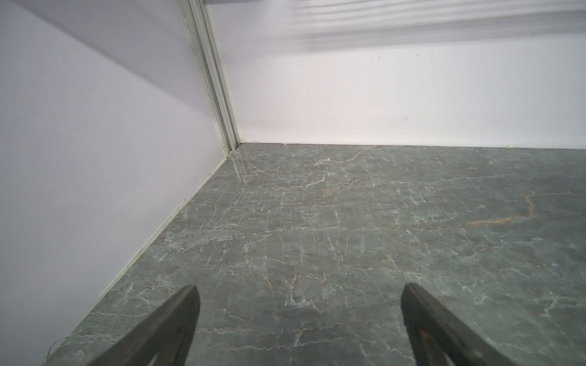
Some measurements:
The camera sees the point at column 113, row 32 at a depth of 10.9 inches.
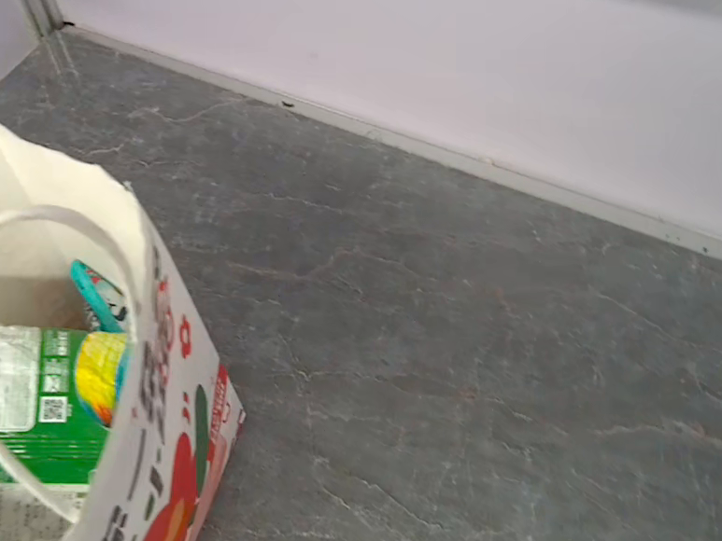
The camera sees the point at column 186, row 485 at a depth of 12.8 inches.
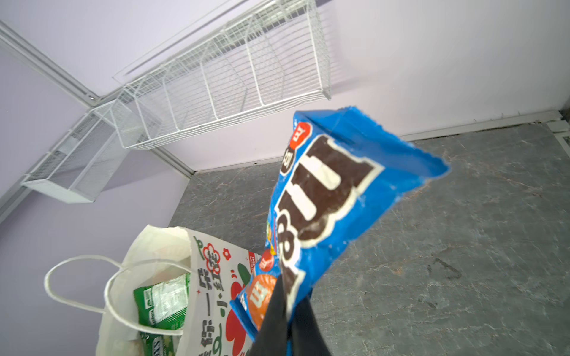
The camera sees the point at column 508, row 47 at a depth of 14.4 inches.
